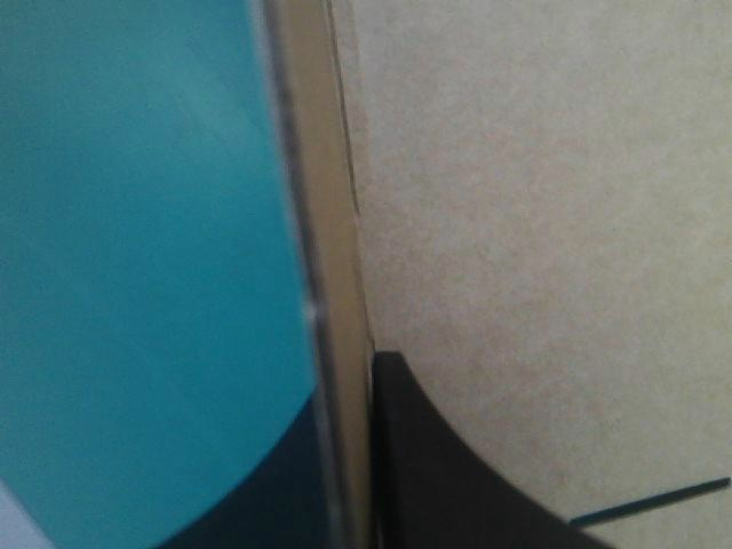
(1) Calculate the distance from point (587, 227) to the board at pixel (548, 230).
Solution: ~1.4 centimetres
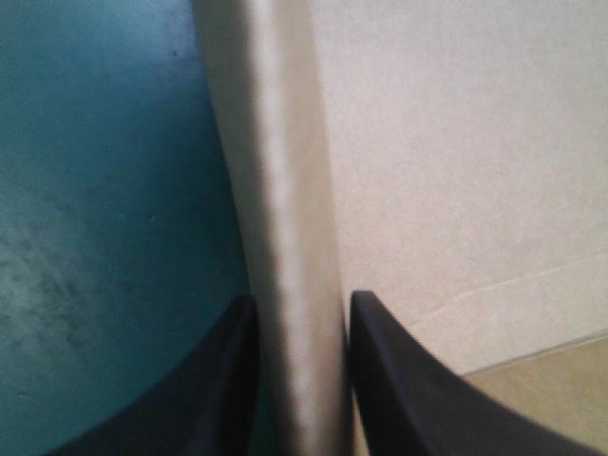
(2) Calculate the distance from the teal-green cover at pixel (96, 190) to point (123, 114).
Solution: ~2.8 centimetres
